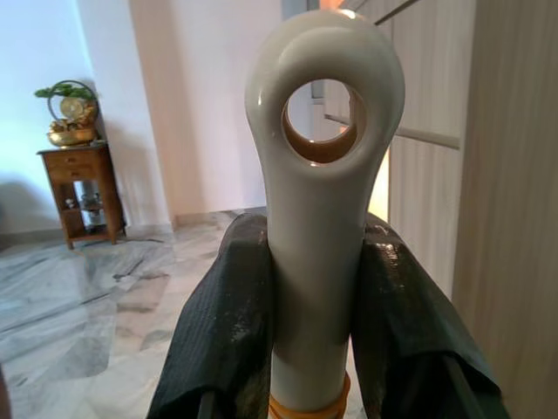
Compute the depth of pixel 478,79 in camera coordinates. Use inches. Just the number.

25.6

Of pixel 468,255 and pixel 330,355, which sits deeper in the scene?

pixel 468,255

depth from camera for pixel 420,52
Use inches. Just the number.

31.7

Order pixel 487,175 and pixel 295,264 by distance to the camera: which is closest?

pixel 295,264

